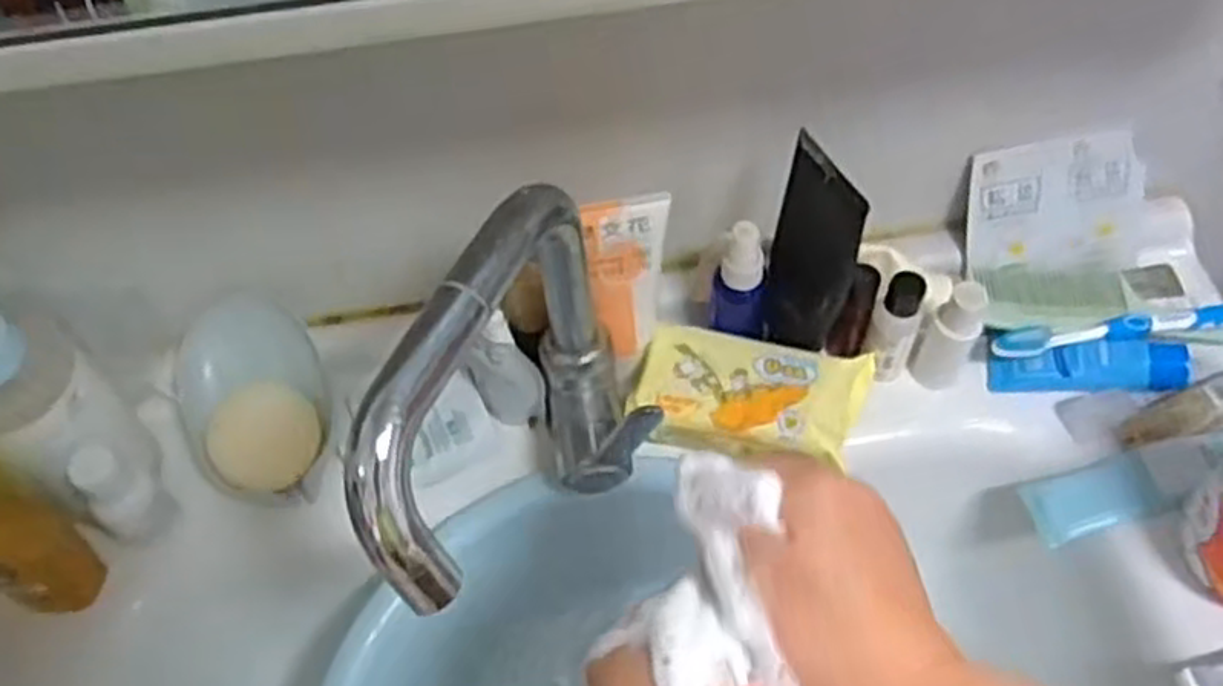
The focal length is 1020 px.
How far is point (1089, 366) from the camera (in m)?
0.578
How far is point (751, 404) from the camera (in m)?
0.563
